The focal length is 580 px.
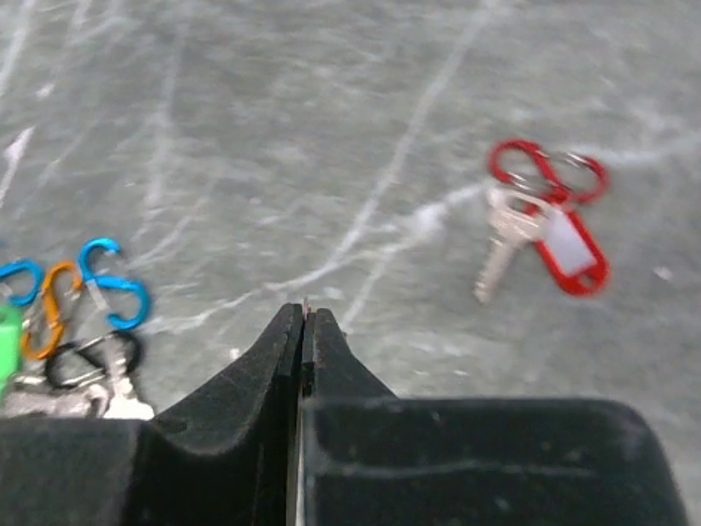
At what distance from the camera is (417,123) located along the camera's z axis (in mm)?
285

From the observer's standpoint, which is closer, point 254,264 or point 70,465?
point 70,465

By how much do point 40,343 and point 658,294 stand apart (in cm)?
29.0

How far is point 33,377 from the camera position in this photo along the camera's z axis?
28.3 centimetres

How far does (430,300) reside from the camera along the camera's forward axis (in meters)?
0.263

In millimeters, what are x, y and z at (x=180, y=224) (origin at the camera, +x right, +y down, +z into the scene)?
(-87, -20, 292)

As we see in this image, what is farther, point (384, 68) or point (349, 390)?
point (384, 68)

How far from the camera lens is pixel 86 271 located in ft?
0.950

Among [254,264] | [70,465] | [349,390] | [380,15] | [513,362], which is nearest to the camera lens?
[70,465]

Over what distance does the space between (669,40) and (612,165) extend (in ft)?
0.226

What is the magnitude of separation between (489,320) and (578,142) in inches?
3.65

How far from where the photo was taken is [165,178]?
30.0cm

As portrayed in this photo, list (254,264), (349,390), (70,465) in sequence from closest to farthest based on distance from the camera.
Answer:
(70,465), (349,390), (254,264)

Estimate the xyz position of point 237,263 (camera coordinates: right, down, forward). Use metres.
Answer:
(-0.055, 0.000, 0.282)

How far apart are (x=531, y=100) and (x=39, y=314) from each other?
10.49 inches

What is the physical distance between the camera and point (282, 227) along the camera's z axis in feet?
0.928

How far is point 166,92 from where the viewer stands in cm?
31.3

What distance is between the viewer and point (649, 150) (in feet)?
0.865

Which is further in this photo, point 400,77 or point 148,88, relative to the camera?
point 148,88

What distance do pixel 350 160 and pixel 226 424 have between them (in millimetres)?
223

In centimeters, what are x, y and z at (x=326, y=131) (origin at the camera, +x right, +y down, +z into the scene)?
(-1.2, -6.6, 29.2)

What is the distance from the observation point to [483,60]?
287 millimetres

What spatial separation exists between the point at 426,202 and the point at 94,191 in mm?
175
